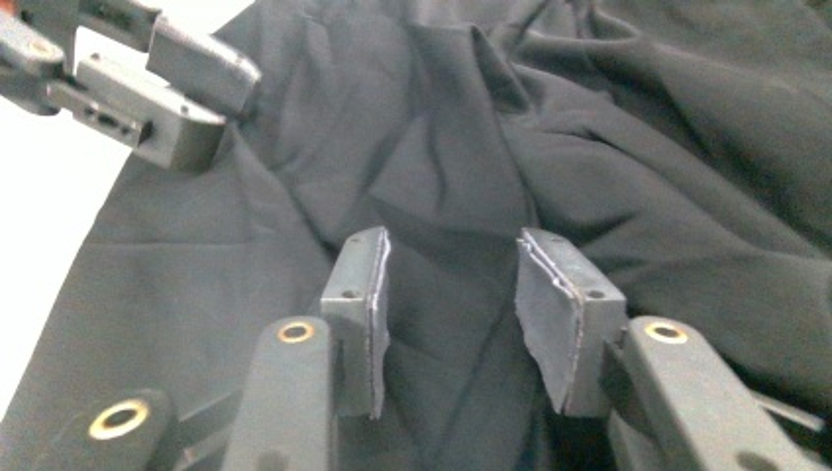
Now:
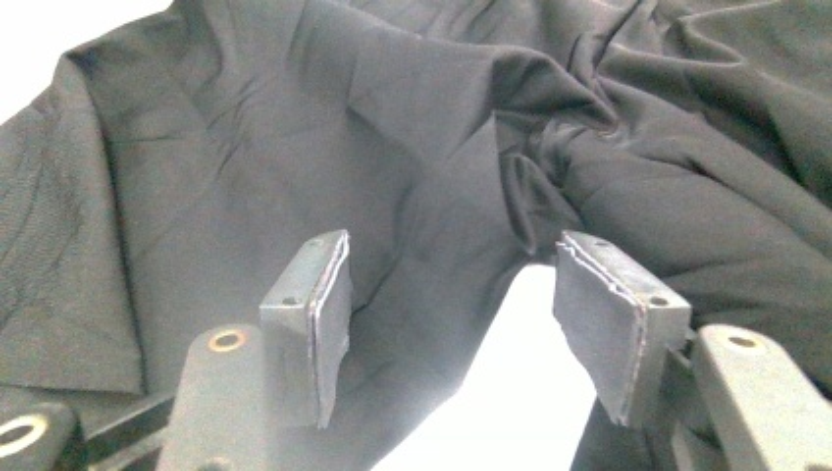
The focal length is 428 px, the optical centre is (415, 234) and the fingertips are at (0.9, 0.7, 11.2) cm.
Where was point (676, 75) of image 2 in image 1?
[579, 55]
